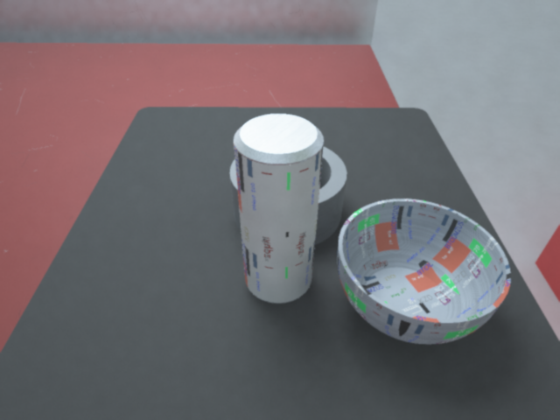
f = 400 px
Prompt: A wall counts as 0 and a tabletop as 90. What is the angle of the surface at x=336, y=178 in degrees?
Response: 89 deg

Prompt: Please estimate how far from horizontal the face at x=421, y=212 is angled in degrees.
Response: 87 deg

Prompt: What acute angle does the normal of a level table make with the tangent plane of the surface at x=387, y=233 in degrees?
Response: 23 deg

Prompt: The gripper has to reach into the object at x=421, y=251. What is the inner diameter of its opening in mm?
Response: 106 mm

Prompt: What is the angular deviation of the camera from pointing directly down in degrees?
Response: 49 deg

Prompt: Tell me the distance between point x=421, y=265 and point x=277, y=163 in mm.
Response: 174 mm

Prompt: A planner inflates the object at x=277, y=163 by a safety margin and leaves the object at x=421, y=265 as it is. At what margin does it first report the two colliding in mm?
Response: 17 mm

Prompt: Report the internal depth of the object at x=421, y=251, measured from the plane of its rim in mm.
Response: 52 mm

